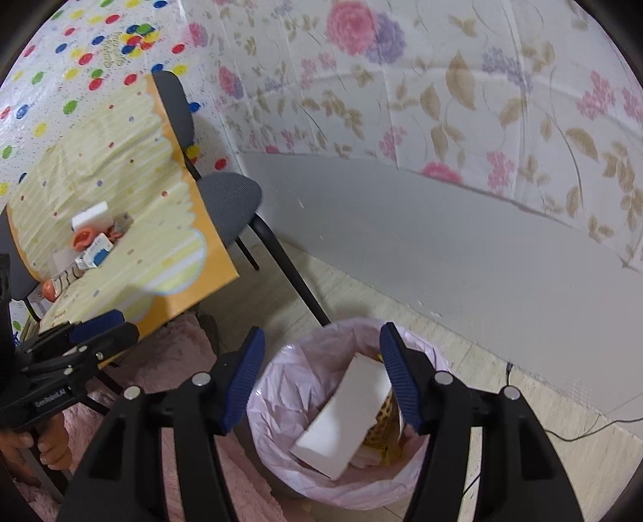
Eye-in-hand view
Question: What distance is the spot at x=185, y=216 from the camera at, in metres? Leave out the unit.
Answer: 0.335

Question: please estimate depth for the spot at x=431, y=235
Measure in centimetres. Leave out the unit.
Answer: 44.5

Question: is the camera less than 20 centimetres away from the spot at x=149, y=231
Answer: no

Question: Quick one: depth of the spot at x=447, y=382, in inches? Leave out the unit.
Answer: 2.7

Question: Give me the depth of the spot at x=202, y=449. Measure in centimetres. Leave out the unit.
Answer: 4.5

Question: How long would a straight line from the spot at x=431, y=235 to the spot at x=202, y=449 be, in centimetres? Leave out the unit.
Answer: 48.3

